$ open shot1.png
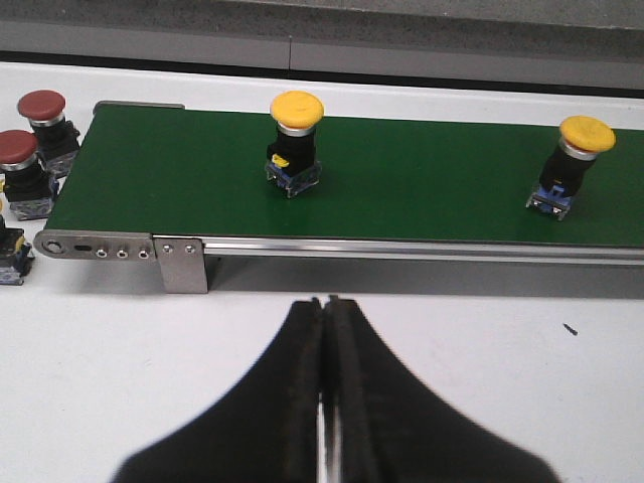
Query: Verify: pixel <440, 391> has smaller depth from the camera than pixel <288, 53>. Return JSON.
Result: {"result": true}
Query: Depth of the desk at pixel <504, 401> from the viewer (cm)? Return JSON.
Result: {"result_cm": 36.6}
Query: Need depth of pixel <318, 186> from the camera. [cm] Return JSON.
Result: {"result_cm": 39.8}
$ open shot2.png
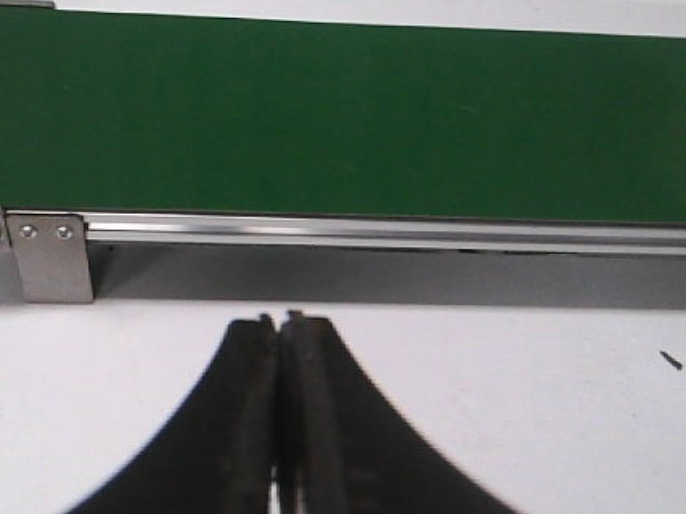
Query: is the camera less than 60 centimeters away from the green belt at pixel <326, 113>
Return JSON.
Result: {"result": true}
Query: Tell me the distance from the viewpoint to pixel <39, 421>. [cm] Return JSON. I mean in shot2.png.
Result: {"result_cm": 35.7}
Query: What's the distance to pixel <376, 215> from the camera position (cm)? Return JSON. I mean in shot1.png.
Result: {"result_cm": 38.1}
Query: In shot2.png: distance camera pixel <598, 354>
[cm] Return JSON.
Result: {"result_cm": 43.0}
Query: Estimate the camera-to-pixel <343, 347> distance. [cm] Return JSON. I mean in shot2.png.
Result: {"result_cm": 10.8}
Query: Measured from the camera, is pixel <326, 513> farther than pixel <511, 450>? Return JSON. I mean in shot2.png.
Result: {"result": false}
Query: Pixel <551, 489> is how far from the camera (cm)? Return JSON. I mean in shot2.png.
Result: {"result_cm": 38.1}
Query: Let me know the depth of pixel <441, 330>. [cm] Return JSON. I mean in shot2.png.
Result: {"result_cm": 42.2}
